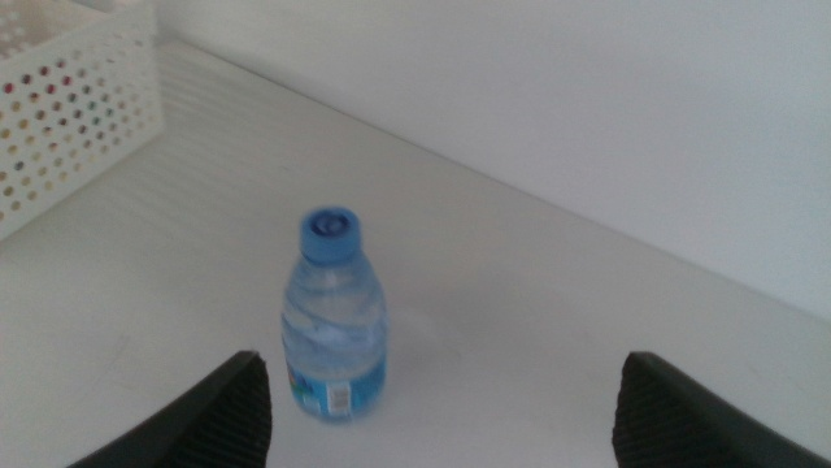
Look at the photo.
the bottle vs the dustbin nearer camera	the bottle
Euclidean distance the dustbin at column 65, row 118 to the bottle at column 334, row 324	13 in
